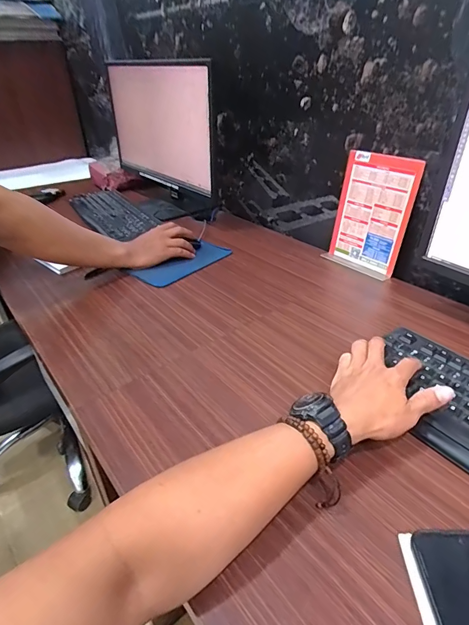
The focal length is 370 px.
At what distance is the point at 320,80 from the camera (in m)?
0.727

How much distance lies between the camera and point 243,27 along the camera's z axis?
839mm

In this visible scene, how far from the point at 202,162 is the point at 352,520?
97.7 centimetres

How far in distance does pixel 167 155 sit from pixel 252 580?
41.03 inches

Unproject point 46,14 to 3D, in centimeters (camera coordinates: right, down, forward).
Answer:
(-78.4, -124.4, 155.3)

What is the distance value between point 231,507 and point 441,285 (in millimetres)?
582

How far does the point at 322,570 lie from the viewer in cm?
30.9

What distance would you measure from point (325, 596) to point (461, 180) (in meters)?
0.515

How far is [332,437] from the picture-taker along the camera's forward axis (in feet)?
1.132

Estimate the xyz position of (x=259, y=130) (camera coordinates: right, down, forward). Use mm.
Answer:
(60, -441, 900)

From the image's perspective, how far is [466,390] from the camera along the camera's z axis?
0.445 m

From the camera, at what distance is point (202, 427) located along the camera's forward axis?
1.443 ft

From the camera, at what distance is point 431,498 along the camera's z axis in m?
0.357

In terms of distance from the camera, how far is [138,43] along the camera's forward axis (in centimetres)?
121.4

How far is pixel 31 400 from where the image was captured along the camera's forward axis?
1.012 m

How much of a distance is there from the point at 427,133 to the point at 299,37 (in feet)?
1.068

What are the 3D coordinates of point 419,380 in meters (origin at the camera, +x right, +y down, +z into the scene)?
(0.229, 0.084, 0.460)

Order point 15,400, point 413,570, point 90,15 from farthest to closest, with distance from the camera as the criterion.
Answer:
point 90,15
point 15,400
point 413,570

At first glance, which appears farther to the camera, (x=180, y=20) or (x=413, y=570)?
(x=180, y=20)

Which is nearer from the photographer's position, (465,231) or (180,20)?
(465,231)

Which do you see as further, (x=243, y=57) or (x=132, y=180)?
(x=132, y=180)

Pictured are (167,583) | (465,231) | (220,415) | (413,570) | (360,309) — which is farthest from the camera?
(360,309)

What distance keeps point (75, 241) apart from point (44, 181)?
0.982 metres
